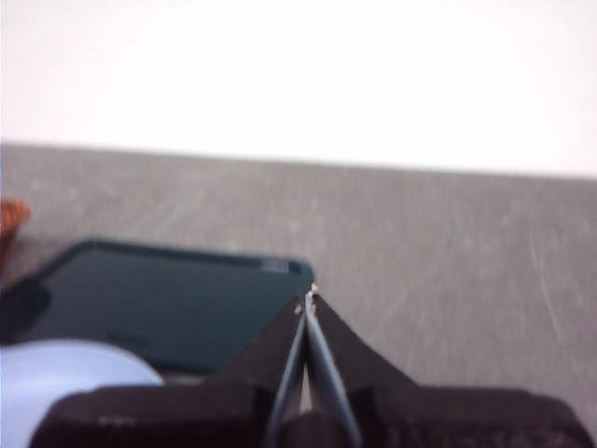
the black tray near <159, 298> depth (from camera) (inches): 15
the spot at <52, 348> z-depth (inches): 11
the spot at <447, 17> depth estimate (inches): 26
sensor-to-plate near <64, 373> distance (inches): 11
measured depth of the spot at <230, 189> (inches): 26
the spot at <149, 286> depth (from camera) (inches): 16
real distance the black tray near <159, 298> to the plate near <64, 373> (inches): 5
